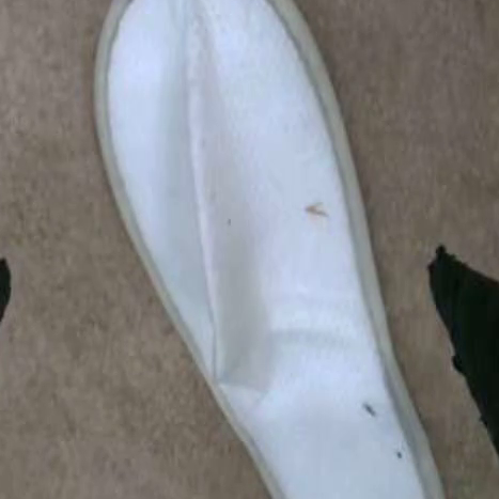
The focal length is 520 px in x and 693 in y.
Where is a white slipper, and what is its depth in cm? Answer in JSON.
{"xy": [220, 125], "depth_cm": 20.9}
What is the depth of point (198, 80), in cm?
20.5
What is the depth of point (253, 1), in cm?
20.4
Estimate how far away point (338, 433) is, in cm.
26.0
